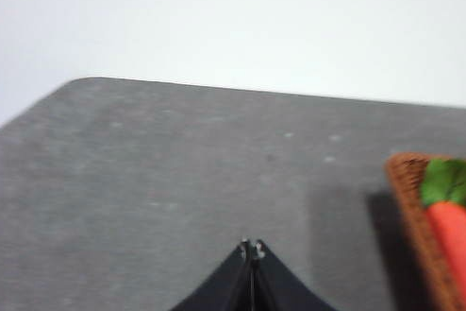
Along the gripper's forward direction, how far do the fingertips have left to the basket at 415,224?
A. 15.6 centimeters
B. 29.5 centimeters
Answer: A. 15.6 centimeters
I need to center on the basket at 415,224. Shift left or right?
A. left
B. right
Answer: B. right
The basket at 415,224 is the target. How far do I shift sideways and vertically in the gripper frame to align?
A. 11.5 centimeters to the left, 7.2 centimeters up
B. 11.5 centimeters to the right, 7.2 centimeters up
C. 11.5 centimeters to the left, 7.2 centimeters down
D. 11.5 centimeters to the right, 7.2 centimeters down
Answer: D. 11.5 centimeters to the right, 7.2 centimeters down
